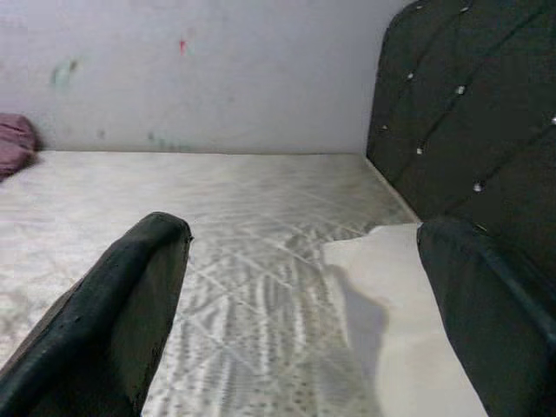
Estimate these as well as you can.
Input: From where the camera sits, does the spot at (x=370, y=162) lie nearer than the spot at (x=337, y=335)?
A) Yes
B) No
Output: B
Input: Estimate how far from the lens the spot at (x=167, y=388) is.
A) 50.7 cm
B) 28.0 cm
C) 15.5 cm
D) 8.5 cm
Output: A
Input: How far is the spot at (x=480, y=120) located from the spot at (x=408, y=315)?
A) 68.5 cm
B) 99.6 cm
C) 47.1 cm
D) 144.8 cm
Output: C
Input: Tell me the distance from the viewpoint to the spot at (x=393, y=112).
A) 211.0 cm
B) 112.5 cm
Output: B
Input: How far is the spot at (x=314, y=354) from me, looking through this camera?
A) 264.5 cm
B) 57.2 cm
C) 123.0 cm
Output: B
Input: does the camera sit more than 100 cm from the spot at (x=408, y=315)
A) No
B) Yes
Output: A
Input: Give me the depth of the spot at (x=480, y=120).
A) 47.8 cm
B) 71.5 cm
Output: B
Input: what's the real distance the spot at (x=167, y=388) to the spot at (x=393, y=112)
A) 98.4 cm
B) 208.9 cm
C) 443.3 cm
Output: A
